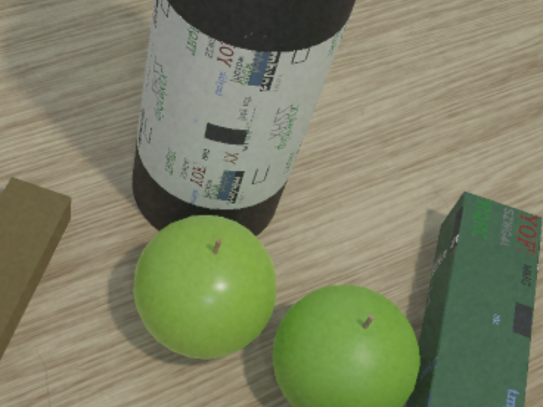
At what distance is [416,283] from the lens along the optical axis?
489 mm

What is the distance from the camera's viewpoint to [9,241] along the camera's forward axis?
42.3cm

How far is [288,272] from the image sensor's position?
0.475 m

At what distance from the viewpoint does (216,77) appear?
36.3cm

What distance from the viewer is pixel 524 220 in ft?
1.585

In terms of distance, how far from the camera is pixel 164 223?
0.463 meters

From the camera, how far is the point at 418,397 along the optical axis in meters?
0.426

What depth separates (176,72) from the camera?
375mm

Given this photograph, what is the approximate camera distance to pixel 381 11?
0.621 m
